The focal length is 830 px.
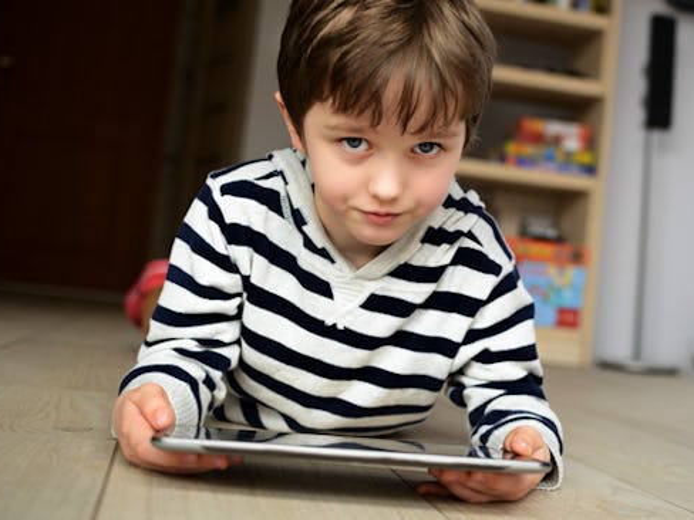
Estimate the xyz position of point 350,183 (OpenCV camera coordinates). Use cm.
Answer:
(0, -6, 65)

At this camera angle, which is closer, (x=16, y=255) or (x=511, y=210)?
(x=511, y=210)

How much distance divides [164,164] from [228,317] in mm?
2977

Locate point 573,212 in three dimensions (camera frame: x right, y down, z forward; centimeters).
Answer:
(67, -14, 245)

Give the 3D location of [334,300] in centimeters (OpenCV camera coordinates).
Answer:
(-1, 4, 74)

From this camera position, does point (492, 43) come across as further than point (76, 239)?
No

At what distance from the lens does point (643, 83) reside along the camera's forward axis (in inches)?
106

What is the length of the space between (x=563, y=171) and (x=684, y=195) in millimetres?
610

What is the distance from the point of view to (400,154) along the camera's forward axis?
63 cm

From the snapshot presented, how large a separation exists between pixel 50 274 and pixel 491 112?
198 cm

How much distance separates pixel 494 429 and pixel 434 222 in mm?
196

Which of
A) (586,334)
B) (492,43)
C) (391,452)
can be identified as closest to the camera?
(391,452)

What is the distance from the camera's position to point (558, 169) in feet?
7.71

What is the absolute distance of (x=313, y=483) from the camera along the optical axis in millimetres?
608

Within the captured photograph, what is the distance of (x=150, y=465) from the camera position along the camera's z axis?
1.91 ft

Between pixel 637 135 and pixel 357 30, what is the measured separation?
226cm

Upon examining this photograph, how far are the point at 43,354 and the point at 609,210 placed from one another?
76.1 inches

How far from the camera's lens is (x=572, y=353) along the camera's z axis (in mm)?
2331

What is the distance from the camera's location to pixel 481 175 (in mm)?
2276

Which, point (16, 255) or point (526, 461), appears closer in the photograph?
point (526, 461)

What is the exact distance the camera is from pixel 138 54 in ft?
11.6

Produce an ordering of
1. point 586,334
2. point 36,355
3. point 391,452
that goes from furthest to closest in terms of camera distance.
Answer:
point 586,334 > point 36,355 > point 391,452

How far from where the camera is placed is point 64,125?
3.49 m
